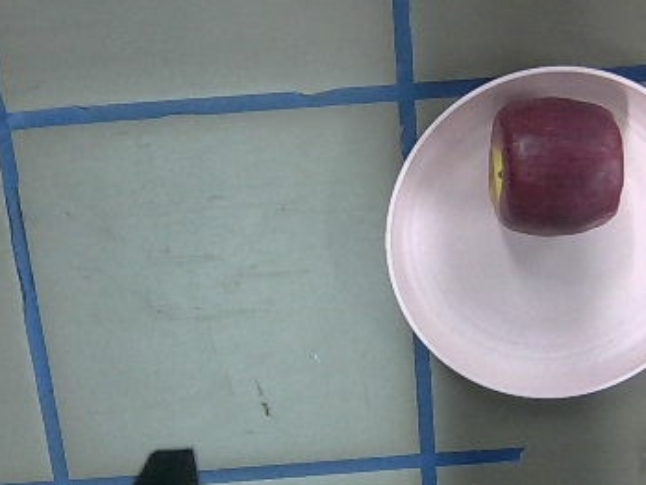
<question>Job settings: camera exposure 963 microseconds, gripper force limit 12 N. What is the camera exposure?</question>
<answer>963 microseconds</answer>
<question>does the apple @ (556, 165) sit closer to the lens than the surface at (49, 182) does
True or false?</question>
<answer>True</answer>
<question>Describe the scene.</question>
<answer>A pale pink round dish holding a dark red, apple-like object sits on the right side of a grey-green surface. Blue tape marks out a grid on the surface. A dark piece, likely part of the gripper, shows at the bottom edge.</answer>
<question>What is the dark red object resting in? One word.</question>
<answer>Bowl</answer>
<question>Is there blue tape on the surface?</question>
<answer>Yes, there is.</answer>
